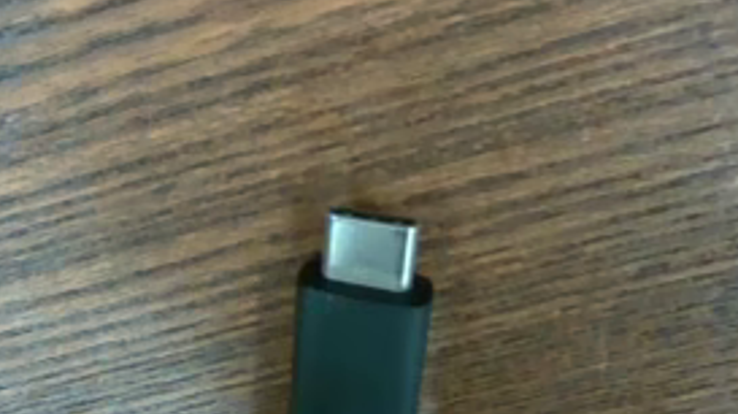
Operator: Tell me the distance from the viewpoint to the point at 444,166. Give it in inches. Tell me briefly.
Robot: The point at 444,166 is at a depth of 3.1 in.
Operator: How far off is the point at 85,382 from whoever took this picture in inches? Tell me briefly.
Robot: The distance from the camera to the point at 85,382 is 3.5 in.
Operator: What depth would a depth sensor at the camera report for the point at 152,112 in inches? Tell me briefly.
Robot: The range from the camera to the point at 152,112 is 3.0 in.
Operator: Depth reading at the point at 325,174 in inches? Tell me briefly.
Robot: The point at 325,174 lies at roughly 3.1 in from the camera.
Operator: Say the depth of the point at 385,163. Give it in inches. Tell me briefly.
Robot: The point at 385,163 appears at a camera distance of 3.1 in.
Operator: how about the point at 690,39, is it farther than 2 in from the camera
True or false?
Robot: True.
Operator: What is the depth value of the point at 720,1 in inches? Tell me briefly.
Robot: From where the picture was taken, the point at 720,1 is about 2.8 in away.
